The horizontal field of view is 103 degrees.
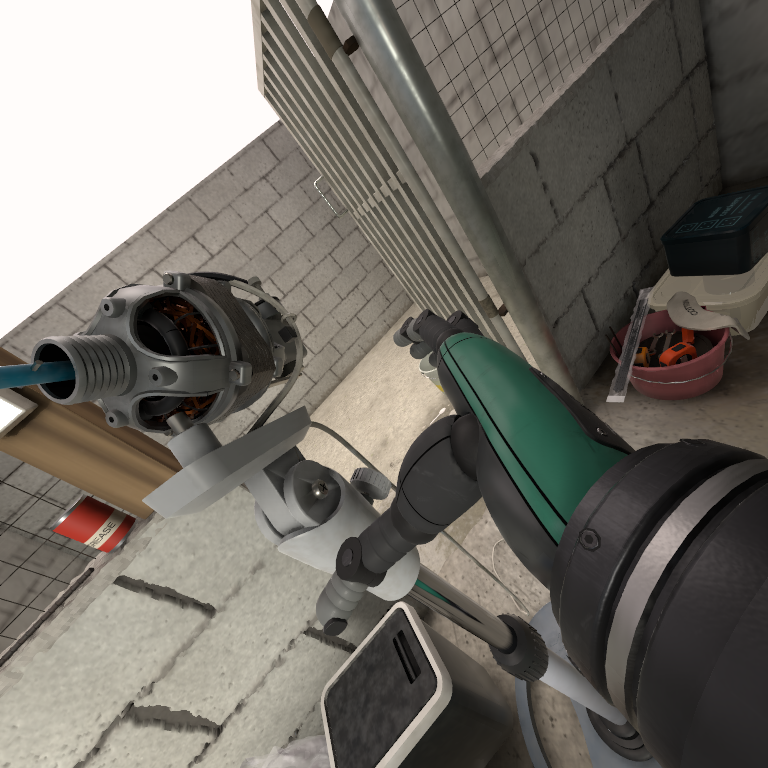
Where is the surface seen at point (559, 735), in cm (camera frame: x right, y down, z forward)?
(35.9, 71.9, 61.7)

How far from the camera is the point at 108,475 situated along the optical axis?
0.527 meters

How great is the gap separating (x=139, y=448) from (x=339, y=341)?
2.768m

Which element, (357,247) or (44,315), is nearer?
(44,315)

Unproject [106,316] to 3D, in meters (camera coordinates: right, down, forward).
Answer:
(-0.139, -0.034, 0.151)

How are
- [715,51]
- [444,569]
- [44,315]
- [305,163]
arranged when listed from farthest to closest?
[305,163], [44,315], [715,51], [444,569]

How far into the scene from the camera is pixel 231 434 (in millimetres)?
2913

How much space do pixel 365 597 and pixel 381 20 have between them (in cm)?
129.0

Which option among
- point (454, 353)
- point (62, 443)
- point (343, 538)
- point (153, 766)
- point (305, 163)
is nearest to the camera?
point (454, 353)

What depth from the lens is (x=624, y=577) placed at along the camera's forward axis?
52 millimetres

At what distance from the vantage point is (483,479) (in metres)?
0.086

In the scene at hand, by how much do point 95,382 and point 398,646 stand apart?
71.0cm

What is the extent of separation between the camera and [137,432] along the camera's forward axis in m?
0.590

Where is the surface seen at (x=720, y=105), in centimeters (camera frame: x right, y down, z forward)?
(134.4, -111.2, 120.3)

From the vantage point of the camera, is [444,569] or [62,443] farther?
[444,569]

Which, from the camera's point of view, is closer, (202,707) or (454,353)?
(454,353)

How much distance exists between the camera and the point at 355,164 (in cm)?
91.8

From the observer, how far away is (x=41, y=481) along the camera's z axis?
2347 mm

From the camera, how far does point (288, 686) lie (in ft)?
2.464

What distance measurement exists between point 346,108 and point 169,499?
3.178 feet

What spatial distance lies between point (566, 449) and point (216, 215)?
3254mm

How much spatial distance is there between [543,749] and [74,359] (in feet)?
3.292

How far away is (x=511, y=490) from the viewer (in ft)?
0.249
